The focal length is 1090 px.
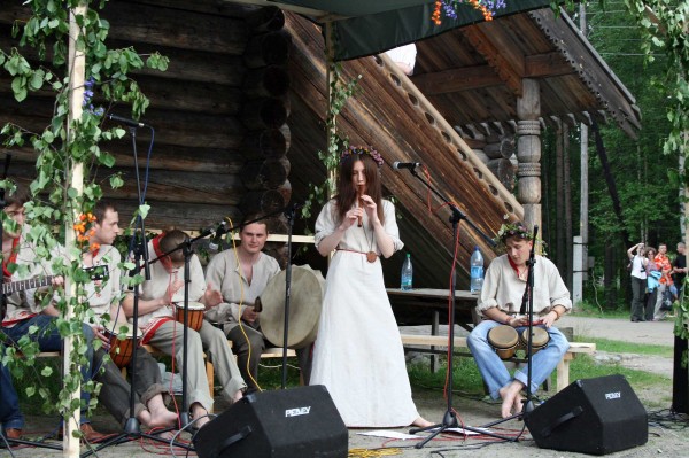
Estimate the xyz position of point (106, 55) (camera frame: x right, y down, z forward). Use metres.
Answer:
(-1.18, -0.86, 5.41)

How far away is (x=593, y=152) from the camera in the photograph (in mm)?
38875

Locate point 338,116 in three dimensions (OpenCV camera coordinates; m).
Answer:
(-0.06, -1.05, 10.12)

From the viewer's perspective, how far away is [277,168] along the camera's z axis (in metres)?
10.6

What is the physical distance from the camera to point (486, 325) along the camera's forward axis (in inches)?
327

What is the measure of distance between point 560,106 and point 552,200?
1107 inches

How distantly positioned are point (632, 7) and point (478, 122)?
320 inches

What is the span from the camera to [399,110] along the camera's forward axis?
10602 millimetres

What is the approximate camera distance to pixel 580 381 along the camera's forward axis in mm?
6480

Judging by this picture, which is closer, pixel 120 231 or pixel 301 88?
pixel 120 231

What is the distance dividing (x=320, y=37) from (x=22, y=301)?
15.6 ft

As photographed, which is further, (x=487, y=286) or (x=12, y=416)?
(x=487, y=286)

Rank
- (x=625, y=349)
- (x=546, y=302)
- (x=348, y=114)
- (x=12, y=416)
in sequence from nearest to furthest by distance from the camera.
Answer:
(x=12, y=416)
(x=546, y=302)
(x=348, y=114)
(x=625, y=349)

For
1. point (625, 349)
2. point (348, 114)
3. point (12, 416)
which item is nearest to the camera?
point (12, 416)

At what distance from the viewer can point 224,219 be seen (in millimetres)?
10742

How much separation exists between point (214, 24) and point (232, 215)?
6.17 ft

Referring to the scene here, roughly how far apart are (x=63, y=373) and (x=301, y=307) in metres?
2.75

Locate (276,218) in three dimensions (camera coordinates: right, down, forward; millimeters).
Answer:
(-668, -101, 10633)

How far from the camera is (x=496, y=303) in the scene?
8.36 metres

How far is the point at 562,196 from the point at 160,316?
28220 mm

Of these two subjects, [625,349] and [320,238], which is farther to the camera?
[625,349]

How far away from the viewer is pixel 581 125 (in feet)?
114

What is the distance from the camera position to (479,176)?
434 inches
